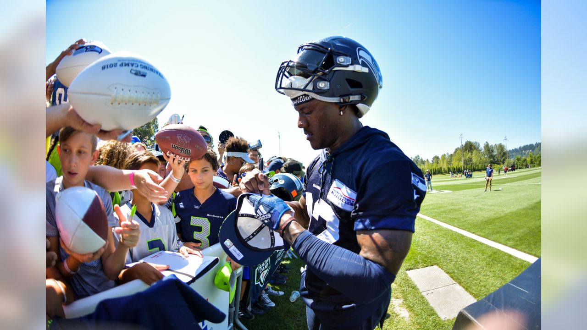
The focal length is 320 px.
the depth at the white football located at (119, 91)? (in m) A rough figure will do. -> 0.86 meters.
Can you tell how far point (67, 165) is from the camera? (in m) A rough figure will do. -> 0.93 meters.
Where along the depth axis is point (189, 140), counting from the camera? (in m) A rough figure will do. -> 1.24 meters.
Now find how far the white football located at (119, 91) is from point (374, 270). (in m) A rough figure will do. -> 1.02 meters.
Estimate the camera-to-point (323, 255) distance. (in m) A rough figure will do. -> 1.25 meters.
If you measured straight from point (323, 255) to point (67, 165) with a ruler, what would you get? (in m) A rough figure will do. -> 0.91 meters.
